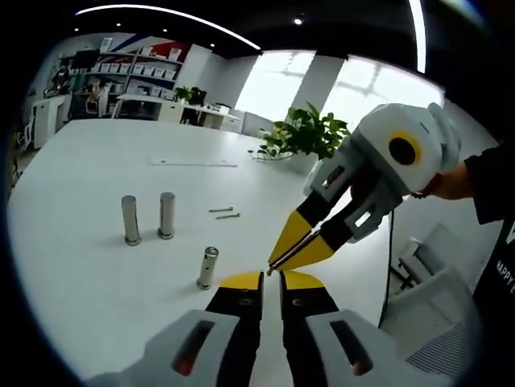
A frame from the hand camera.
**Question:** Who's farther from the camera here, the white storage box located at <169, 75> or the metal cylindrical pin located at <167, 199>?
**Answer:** I think the white storage box.

